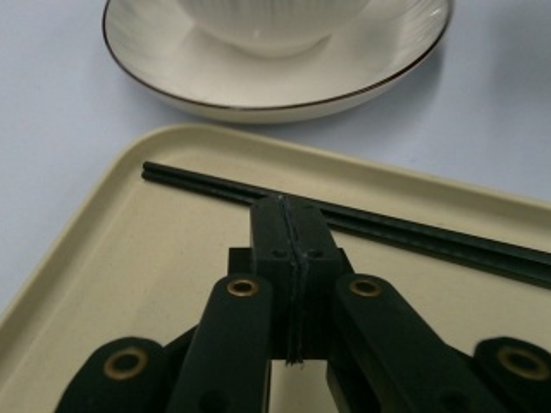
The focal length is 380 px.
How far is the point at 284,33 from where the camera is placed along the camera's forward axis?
6.58 inches

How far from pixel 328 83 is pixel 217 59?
0.060m

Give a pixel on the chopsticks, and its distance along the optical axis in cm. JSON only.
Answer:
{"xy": [414, 234], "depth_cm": 14.4}

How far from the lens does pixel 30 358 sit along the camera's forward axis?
0.411 feet

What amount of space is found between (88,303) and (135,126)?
0.090m

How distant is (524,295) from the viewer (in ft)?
0.438

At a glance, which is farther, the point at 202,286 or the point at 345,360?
the point at 202,286

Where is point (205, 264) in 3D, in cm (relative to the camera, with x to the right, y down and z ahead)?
(-2.7, 2.2, 14.2)

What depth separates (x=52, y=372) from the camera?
123 mm

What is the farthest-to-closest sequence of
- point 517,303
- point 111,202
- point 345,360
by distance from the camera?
1. point 111,202
2. point 517,303
3. point 345,360

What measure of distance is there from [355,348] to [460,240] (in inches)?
3.74

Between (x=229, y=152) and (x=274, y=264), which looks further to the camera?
(x=229, y=152)

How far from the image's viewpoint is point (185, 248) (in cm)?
14.6

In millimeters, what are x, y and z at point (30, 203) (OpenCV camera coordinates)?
(-112, -1, 161)

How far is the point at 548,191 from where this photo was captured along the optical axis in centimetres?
15.7

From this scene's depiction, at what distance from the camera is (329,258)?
7.5 centimetres

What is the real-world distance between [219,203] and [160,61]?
90mm

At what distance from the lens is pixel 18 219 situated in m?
0.157
